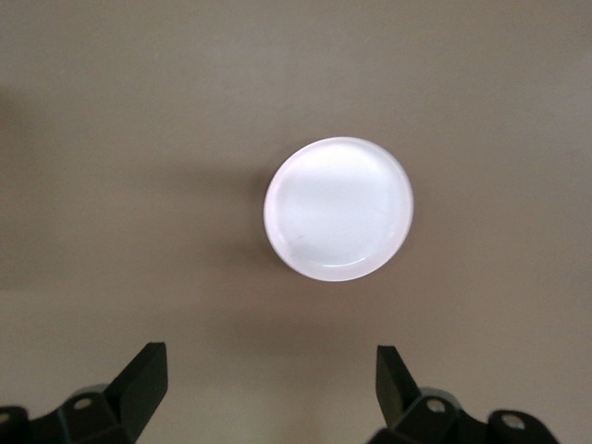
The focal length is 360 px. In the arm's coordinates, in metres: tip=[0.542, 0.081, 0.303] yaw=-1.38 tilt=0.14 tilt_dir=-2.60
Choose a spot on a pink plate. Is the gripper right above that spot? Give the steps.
Pink plate: at (337, 210)
Going straight down, the gripper lands at: (275, 213)
Error right in the image ~ 0.079 m
Error up in the image ~ 0.000 m
Image right, in the arm's axes = (cos(yaw), sin(yaw)) = (cos(-1.38), sin(-1.38)) = (0.190, -0.982)
Image up, in the arm's axes = (-sin(yaw), cos(yaw)) = (0.982, 0.190)
Move = error right * image right + error up * image up = 0.079 * (0.190, -0.982) + 0.000 * (0.982, 0.190) = (0.015, -0.078) m
New position = tip + move = (0.542, 0.081) + (0.015, -0.078) = (0.557, 0.003) m
Distance to move = sqrt(0.015**2 + (-0.078)**2) = 0.079 m
Lined up (within 0.02 m)? 0.079 >= 0.02, so no
